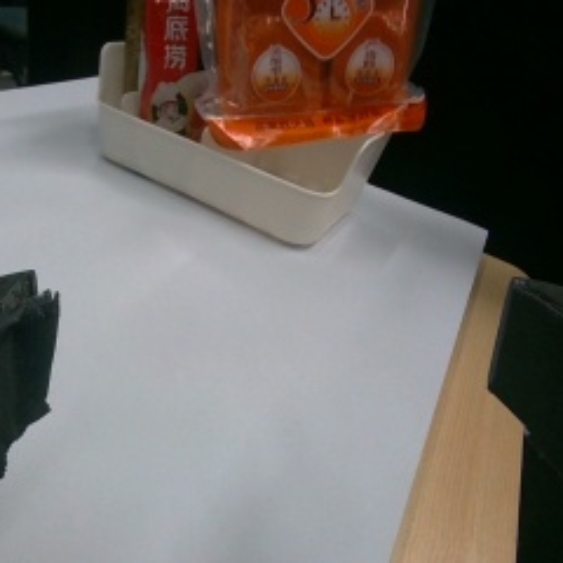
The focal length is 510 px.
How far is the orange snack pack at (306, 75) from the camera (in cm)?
37.0
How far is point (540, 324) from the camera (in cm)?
7.7
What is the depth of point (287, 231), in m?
0.390
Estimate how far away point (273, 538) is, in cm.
19.8
